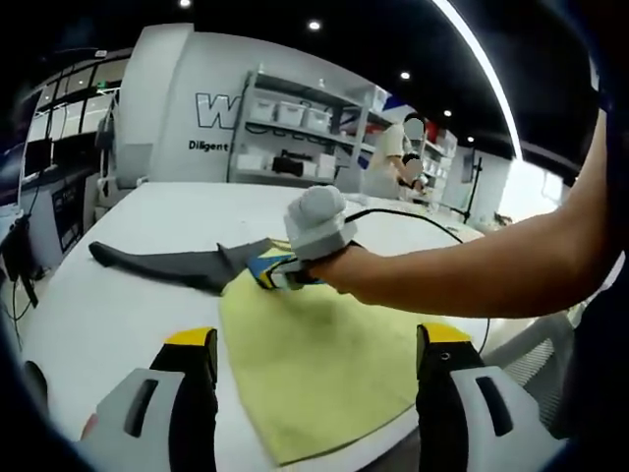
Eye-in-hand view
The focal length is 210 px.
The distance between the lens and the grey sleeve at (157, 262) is 29cm.
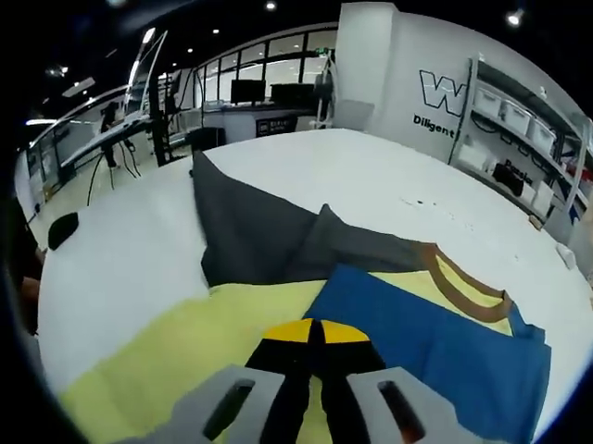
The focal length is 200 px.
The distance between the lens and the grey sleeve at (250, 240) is 17cm.
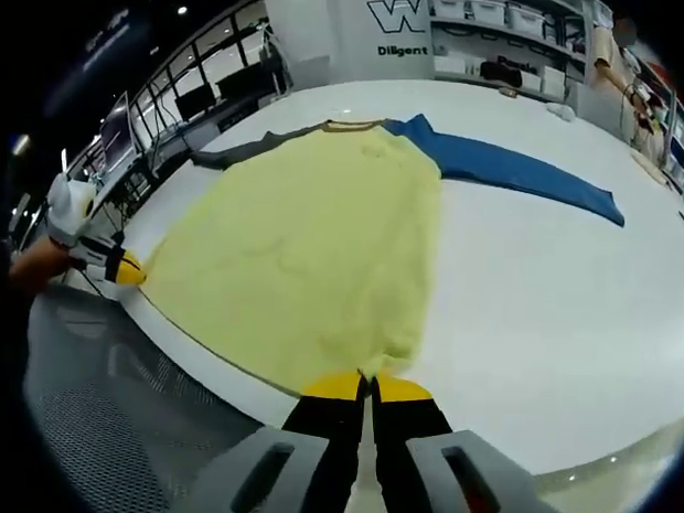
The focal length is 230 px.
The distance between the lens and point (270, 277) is 19cm.
